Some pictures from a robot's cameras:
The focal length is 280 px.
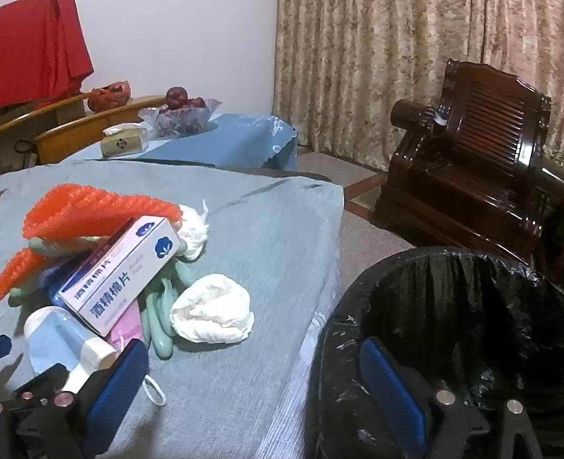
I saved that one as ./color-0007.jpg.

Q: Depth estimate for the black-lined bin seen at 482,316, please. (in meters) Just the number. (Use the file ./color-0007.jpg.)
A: 0.271
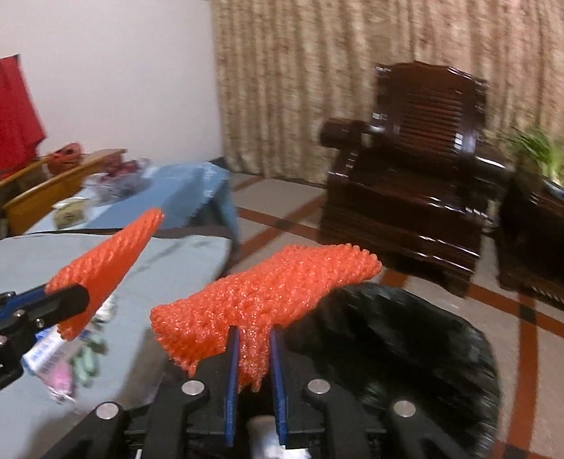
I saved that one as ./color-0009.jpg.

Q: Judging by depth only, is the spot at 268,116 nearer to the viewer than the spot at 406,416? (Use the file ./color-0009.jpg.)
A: no
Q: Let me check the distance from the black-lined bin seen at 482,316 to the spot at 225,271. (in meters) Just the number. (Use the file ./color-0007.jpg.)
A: 0.314
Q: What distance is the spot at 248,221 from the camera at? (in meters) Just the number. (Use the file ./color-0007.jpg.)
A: 0.348
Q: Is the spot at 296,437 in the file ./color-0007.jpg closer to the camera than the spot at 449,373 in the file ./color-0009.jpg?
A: yes
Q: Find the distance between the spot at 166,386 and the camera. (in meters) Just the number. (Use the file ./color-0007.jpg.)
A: 0.161
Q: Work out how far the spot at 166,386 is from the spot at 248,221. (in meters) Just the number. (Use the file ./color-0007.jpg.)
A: 0.225
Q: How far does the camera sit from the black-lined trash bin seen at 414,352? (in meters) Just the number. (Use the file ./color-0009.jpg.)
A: 0.301
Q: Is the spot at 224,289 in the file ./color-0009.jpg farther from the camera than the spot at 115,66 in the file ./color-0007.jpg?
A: no
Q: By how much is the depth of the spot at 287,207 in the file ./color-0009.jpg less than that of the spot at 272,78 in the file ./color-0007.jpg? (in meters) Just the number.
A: 0.496
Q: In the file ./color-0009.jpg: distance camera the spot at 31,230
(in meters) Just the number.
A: 0.691
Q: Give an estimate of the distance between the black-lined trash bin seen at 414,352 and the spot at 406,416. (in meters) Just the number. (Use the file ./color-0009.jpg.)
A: 0.292
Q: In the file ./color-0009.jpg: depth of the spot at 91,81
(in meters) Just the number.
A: 1.454
